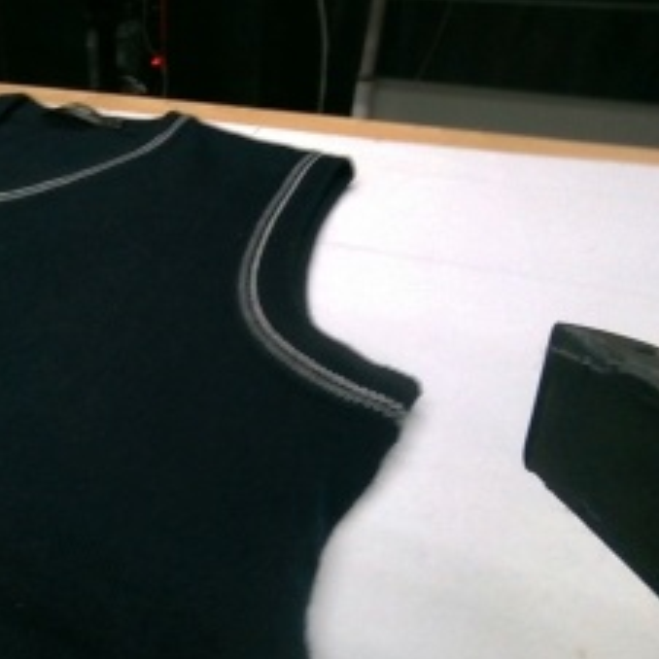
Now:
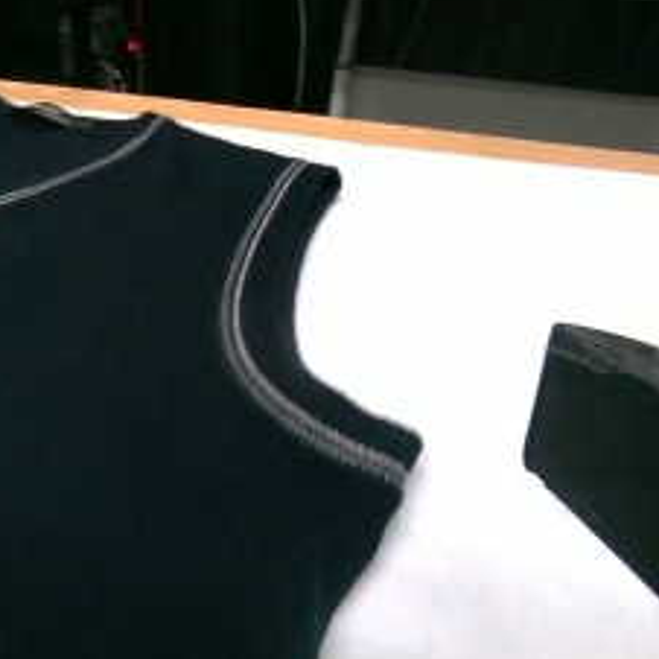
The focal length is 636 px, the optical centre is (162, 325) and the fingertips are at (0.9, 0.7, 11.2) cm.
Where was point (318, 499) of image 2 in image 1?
[323, 430]
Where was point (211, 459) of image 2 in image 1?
[228, 399]
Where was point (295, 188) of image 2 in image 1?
[310, 176]
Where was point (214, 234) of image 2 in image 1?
[233, 216]
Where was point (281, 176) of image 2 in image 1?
[296, 167]
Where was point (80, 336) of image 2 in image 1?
[110, 301]
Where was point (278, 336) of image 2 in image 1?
[292, 301]
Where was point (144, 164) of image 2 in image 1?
[168, 157]
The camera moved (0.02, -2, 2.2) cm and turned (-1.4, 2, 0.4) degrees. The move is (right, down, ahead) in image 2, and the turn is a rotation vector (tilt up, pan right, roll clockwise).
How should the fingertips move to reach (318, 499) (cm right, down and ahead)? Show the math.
In image 1: (323, 430)
Lens distortion: small
With the camera's turn undone = (323, 430) rotated by (1.4, -2, -0.4) degrees = (300, 412)
Shift in y = 412 − 499 = -87 px
Pixels from centre = 412 − 325 = 87 px
Depth = (focal length × move down − pixels from centre × move ahead) / shift = (636 × (-2) − 87 × 2.2) / (-87) = (-1272 − 191.4) / (-87) = -1463.4 / (-87) = 16.8 cm
Right of the camera = (x − centre x) × depth / focal length = (318 − 162) × 16.8 / 636 = 4.1 cm
Down from the camera = (y − centre y) × depth / focal length = (499 − 325) × 16.8 / 636 = 4.6 cm
From the fingertips = (right, down, depth) − fingertips = (4.1, 4.6, 16.8) − (0.9, 0.7, 11.2) = (3.2, 3.9, 5.6) cm
Between the fingers? no
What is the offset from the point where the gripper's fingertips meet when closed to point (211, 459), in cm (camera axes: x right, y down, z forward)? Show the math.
In image 1: (228, 399)
Lens distortion: small
With the camera's turn undone = (228, 399) rotated by (1.4, -2, -0.4) degrees = (206, 383)
Shift in y = 383 − 459 = -76 px
Pixels from centre = 383 − 325 = 58 px
Depth = (focal length × move down − pixels from centre × move ahead) / shift = (636 × (-2) − 58 × 2.2) / (-76) = (-1272 − 127.6) / (-76) = -1399.6 / (-76) = 18.4 cm
Right of the camera = (x − centre x) × depth / focal length = (211 − 162) × 18.4 / 636 = 1.4 cm
Down from the camera = (y − centre y) × depth / focal length = (459 − 325) × 18.4 / 636 = 3.9 cm
From the fingertips = (right, down, depth) − fingertips = (1.4, 3.9, 18.4) − (0.9, 0.7, 11.2) = (0.5, 3.2, 7.2) cm
Between the fingers? no
